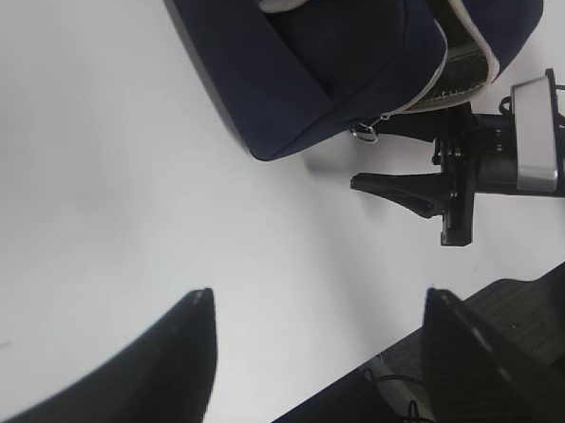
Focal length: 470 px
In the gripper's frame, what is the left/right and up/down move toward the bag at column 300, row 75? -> 6 millimetres to the left / 39 millimetres up
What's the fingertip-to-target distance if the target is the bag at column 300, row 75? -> approximately 215 millimetres
